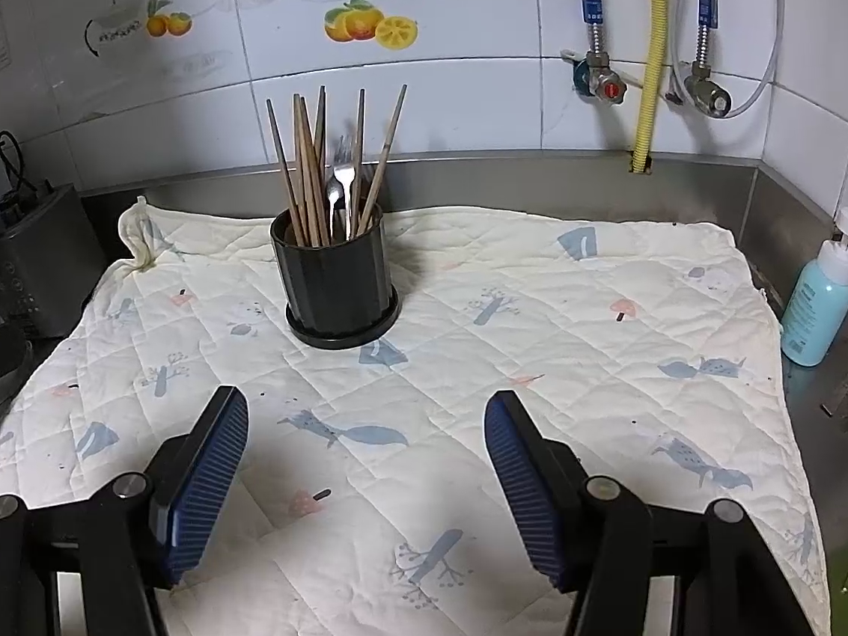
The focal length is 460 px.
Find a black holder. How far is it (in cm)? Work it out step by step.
Pixel: (342, 300)
Edge pixels: (283, 286), (387, 266)
Span in pixels = √((387 - 283)² + (286 - 266)²) = 106 px
Physical span ≈ 9.6 cm
Distance = focal length × physical span / span in pixels = 460 × 9.6 / 106 = 41.7 cm
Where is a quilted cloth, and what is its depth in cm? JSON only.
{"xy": [367, 584], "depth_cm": 23.9}
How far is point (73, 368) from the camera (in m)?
0.440
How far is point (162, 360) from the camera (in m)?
0.440
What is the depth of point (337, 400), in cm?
37.6
